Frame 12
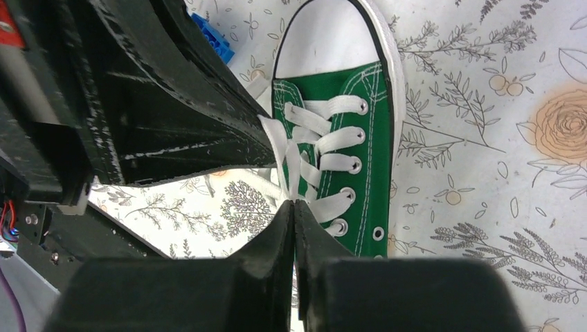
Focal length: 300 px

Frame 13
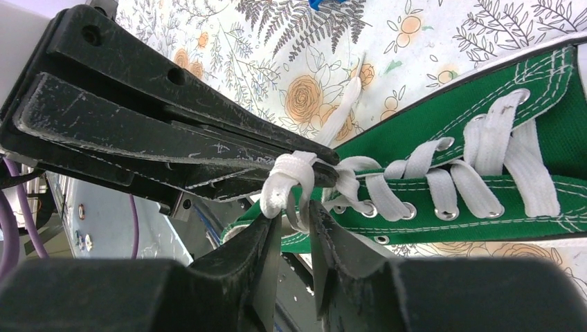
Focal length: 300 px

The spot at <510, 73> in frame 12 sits 18.2 centimeters from the camera.
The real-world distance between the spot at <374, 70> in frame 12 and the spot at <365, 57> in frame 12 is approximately 1.0 centimeters.
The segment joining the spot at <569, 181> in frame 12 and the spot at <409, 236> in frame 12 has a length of 9.8 centimeters.
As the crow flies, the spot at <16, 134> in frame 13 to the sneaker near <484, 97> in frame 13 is 19.7 centimeters.
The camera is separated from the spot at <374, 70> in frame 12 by 16.8 centimeters.
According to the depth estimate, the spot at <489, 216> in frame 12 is 19.3 centimeters from the camera.
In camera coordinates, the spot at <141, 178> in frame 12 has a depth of 13.4 centimeters.
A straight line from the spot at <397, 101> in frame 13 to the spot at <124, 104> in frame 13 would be 16.2 centimeters long.
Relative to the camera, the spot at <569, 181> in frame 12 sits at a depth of 17.5 centimeters.
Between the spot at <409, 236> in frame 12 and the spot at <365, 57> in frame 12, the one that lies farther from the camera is the spot at <409, 236> in frame 12.
